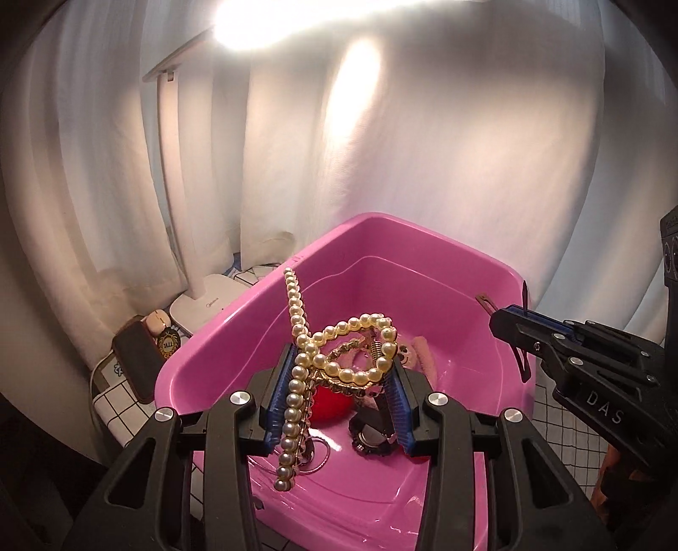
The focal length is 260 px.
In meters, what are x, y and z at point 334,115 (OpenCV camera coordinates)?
(-0.005, -0.183, 0.244)

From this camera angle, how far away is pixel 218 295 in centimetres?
43.9

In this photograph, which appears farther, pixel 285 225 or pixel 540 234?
pixel 285 225

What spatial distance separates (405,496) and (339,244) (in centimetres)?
32.6

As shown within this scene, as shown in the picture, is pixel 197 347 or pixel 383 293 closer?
pixel 197 347

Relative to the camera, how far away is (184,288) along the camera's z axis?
0.415 metres

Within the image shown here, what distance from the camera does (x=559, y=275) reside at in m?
0.308

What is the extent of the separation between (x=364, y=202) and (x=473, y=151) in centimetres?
16.6

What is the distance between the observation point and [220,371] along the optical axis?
0.193m

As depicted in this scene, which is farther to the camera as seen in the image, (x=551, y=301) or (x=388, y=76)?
(x=551, y=301)

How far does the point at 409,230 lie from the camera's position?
1.141ft

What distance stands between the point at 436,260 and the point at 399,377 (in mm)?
288

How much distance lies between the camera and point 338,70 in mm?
211

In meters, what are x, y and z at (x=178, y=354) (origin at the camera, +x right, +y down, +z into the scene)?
(-0.116, 0.052, 0.157)

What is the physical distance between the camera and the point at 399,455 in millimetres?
273

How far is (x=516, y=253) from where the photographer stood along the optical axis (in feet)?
0.924

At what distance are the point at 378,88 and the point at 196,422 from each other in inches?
12.16

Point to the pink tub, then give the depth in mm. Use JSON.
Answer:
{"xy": [237, 335], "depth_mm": 204}
